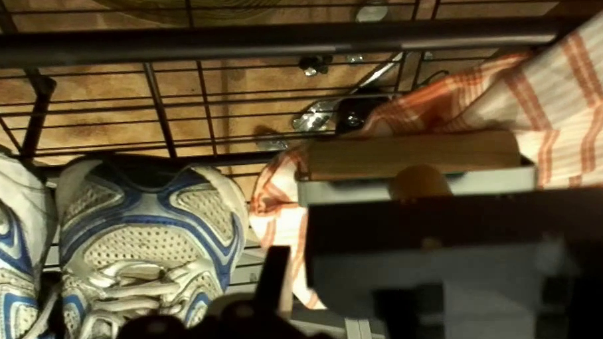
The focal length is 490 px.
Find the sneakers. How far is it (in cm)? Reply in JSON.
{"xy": [147, 242], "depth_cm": 24.1}
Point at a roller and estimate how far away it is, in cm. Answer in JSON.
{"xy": [357, 154], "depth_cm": 25.4}
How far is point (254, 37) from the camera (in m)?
0.211
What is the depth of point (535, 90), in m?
0.245
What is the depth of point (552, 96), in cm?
24.4
